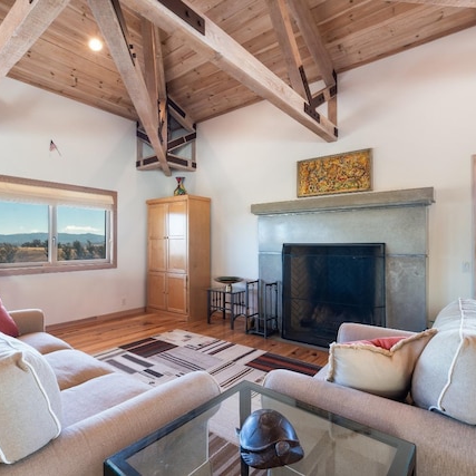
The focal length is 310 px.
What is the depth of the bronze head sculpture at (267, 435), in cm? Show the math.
Opposite edges: (239, 449), (302, 449)
Physical span ≈ 18.8 cm
Span in pixels = 302 - 239 = 63 px
Depth = focal length * physical span / span in pixels = 310 * 18.8 / 63 = 92.5 cm
